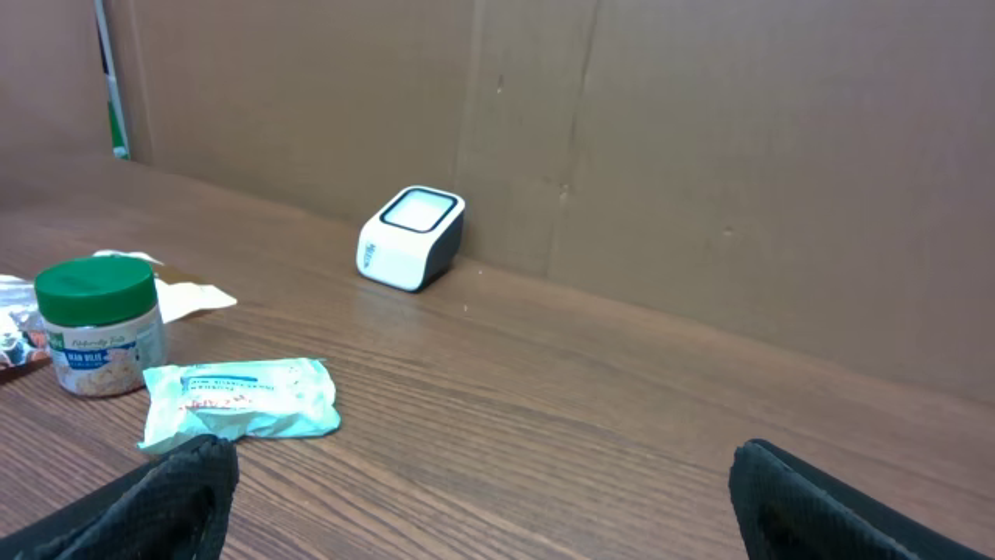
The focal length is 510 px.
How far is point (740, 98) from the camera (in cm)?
51.5
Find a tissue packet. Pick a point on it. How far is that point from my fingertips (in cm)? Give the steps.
Where the fingertips would meet: pixel (491, 463), depth ~ 9.5 cm
Tissue packet: pixel (260, 399), depth ~ 34.3 cm
Ahead = object depth - fingertip depth = 34.3 - 9.5 = 24.8 cm
Right of the fingertips ~ -15.9 cm
Down from the fingertips ~ 4.8 cm
Distance = sqrt(ahead**2 + right**2 + down**2) = sqrt(24.8**2 + (-15.9)**2 + 4.8**2) = 29.8 cm
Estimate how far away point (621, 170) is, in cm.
58.6
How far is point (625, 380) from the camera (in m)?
0.476
